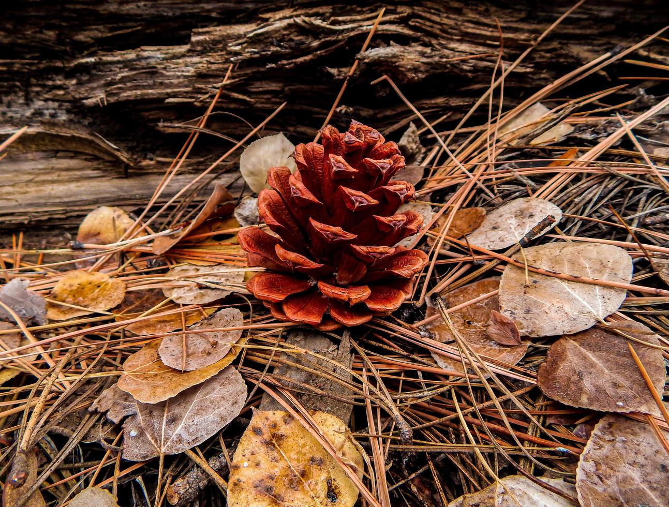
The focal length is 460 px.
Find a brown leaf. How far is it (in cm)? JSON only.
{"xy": [563, 295], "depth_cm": 15.3}
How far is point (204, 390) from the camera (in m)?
0.146
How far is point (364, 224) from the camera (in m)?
0.159
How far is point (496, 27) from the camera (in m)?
0.210
